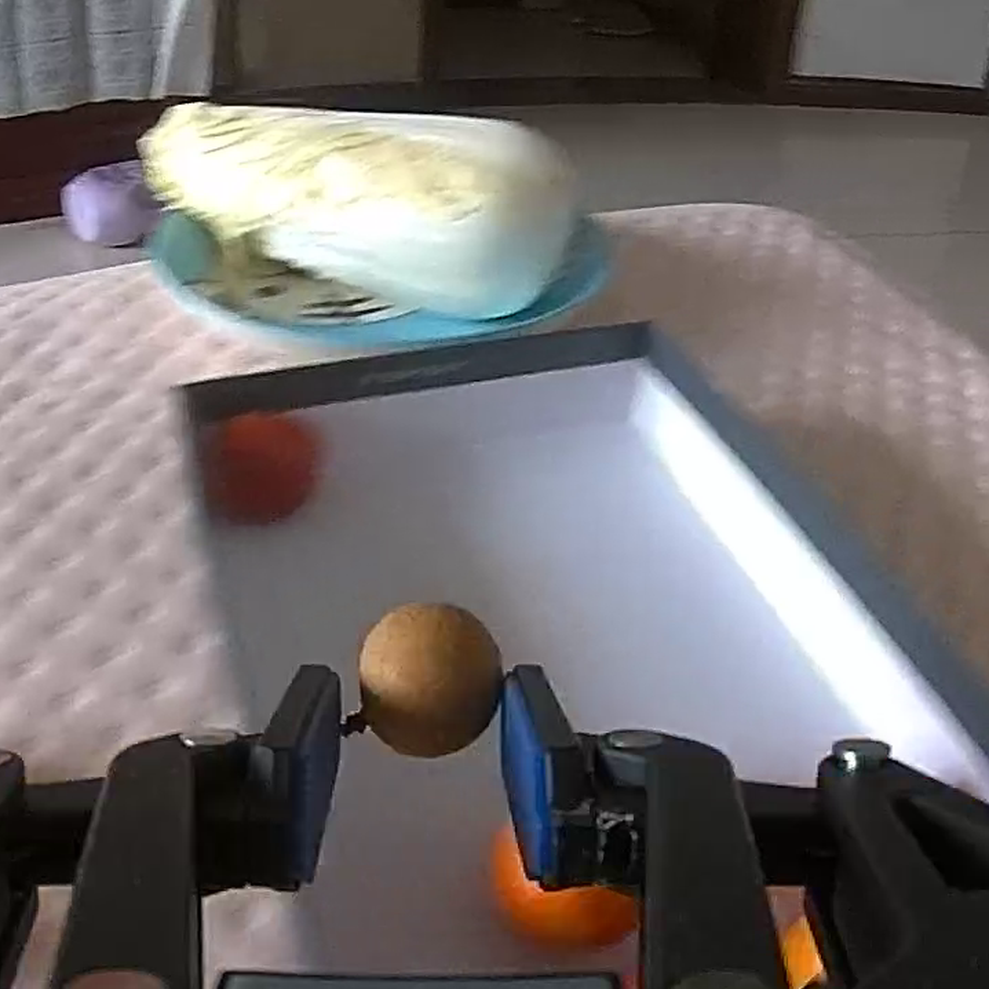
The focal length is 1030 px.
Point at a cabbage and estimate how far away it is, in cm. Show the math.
Position in the image: (427, 211)
Opposite edges: (348, 284), (365, 115)
Apparent size = √((365 − 348)² + (284 − 115)²) = 170 px
True size ≈ 7.3 cm
Depth = focal length × true size ÷ apparent size = 1030 × 7.3 ÷ 170 = 44.2 cm
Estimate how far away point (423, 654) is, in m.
0.151
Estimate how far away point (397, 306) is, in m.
0.450
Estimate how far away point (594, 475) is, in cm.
36.1
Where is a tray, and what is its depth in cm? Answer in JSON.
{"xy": [558, 485], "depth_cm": 35.6}
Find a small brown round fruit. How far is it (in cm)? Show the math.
Position in the image: (427, 665)
Opposite edges: (429, 604), (429, 756)
Apparent size = 756 − 604 = 152 px
True size ≈ 2.3 cm
Depth = focal length × true size ÷ apparent size = 1030 × 2.3 ÷ 152 = 15.6 cm
